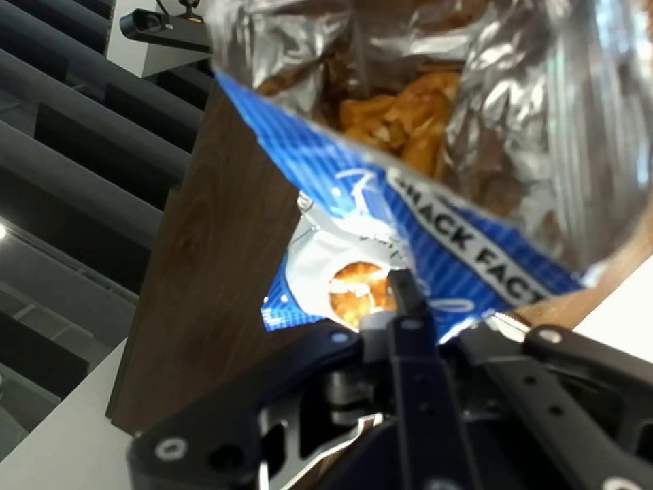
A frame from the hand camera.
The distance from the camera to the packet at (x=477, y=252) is 0.12 m.
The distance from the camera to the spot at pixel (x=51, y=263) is 2.26 m.
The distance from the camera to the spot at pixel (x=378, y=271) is 0.16 m.
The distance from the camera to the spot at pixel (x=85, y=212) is 2.54 m.
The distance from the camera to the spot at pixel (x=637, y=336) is 0.88 m.
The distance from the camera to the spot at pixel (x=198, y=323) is 1.20 m.
